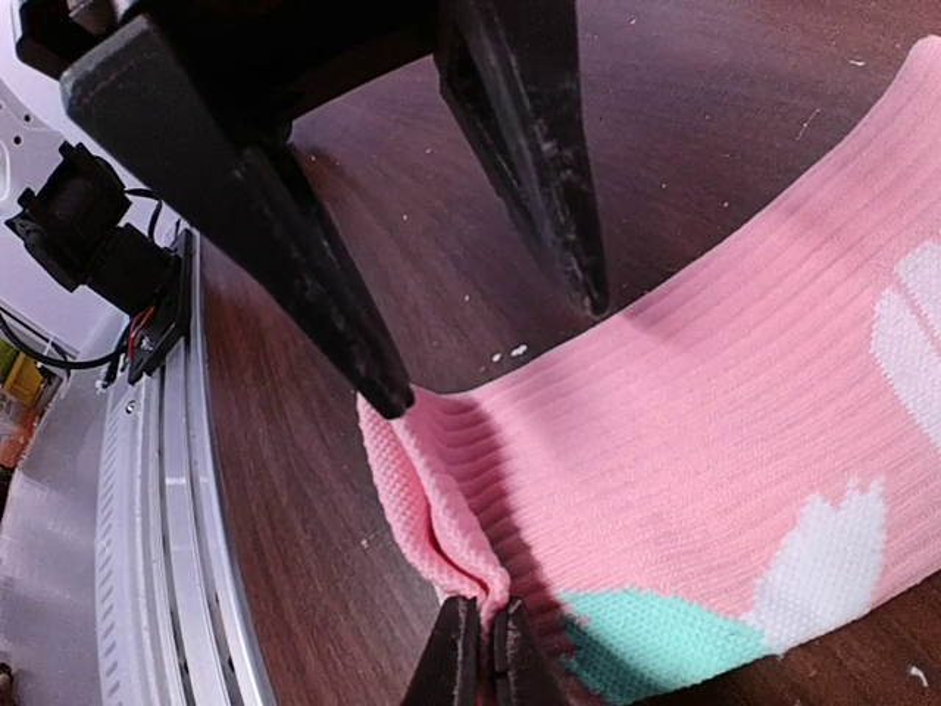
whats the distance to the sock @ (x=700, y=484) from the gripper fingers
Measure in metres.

approx 0.051 metres

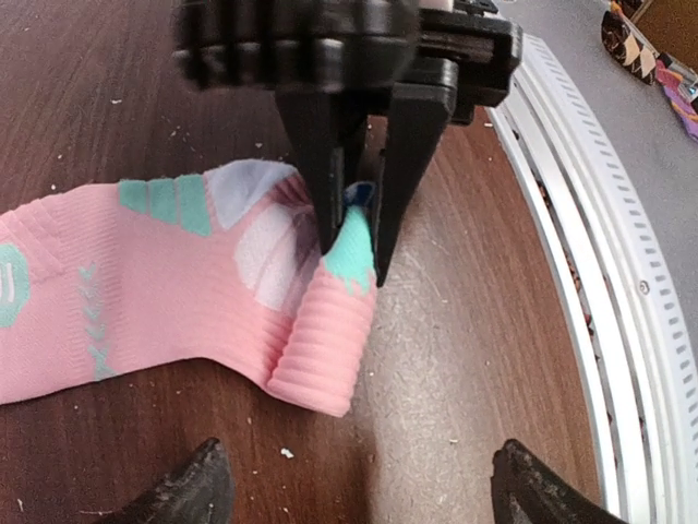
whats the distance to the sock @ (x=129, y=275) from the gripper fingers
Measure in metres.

approx 0.117 metres

